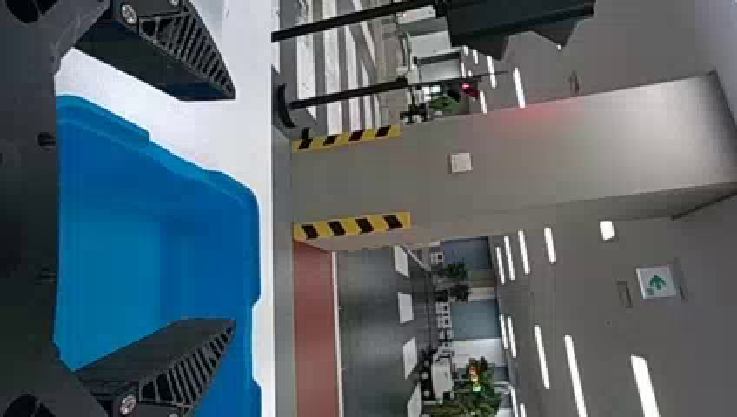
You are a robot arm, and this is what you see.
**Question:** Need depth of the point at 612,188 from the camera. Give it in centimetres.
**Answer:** Maybe 216.6 cm.

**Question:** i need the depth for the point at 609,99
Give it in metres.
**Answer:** Maybe 2.301 m.

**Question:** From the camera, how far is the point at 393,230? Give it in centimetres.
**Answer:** Somewhere near 246.1 cm.

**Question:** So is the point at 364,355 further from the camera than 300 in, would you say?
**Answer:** no

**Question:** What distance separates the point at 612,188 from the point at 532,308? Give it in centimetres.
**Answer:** Close to 475.6 cm.

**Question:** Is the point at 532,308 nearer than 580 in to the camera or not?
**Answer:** yes

